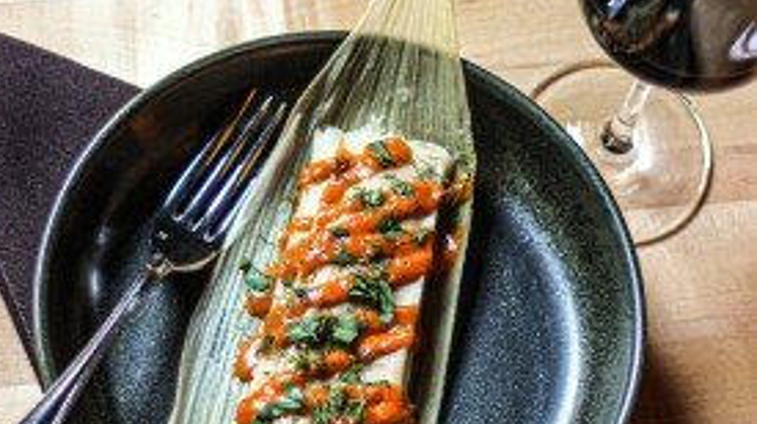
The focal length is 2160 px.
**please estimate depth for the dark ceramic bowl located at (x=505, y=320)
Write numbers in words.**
Seventy-nine centimetres

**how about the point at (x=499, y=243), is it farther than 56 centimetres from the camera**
Yep

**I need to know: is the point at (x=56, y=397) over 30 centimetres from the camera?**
Yep

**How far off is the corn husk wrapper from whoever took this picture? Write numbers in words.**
Eighty centimetres

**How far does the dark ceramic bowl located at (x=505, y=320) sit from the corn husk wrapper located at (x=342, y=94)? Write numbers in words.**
Ten centimetres

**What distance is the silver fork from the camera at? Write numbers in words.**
Seventy-eight centimetres

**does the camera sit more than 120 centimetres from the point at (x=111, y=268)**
Nope

